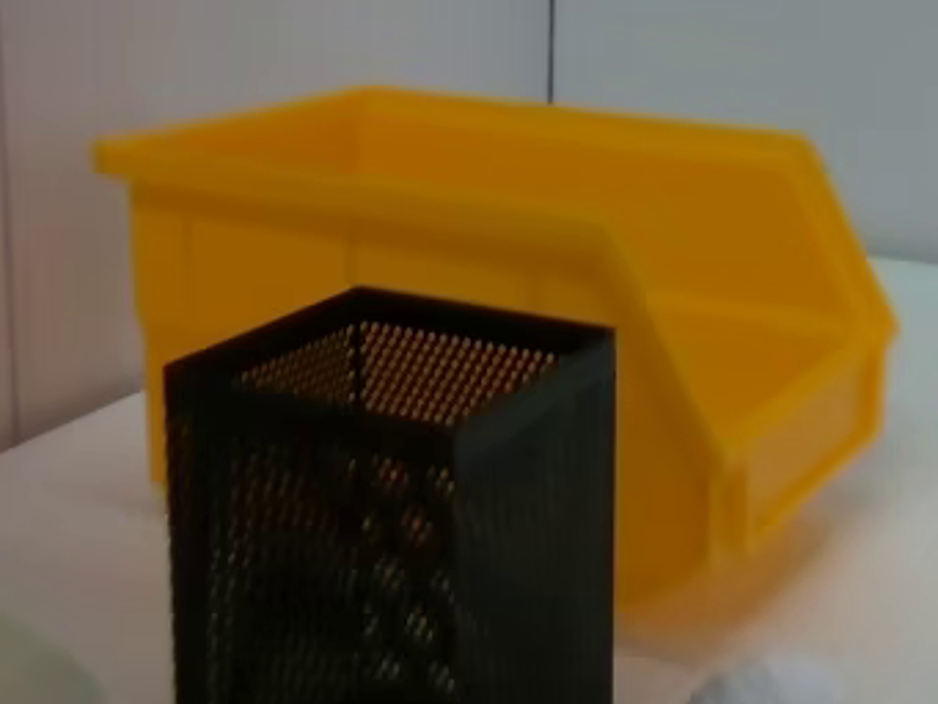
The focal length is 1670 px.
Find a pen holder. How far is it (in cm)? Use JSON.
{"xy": [391, 460], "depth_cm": 31.7}
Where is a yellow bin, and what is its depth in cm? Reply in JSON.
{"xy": [702, 240], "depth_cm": 55.6}
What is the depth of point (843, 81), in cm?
86.6
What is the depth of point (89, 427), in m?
0.607
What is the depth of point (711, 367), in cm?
55.4
